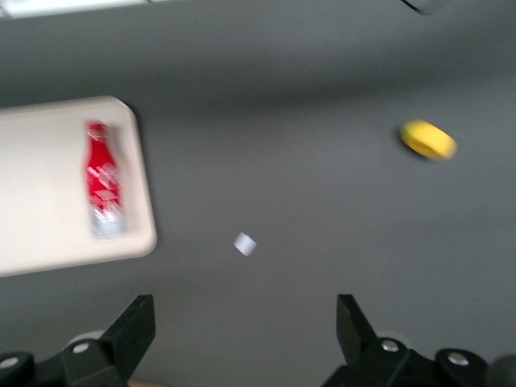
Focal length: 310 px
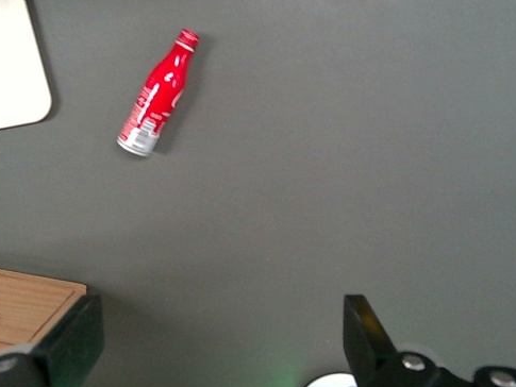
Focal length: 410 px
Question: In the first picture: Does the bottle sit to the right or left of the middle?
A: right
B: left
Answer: B: left

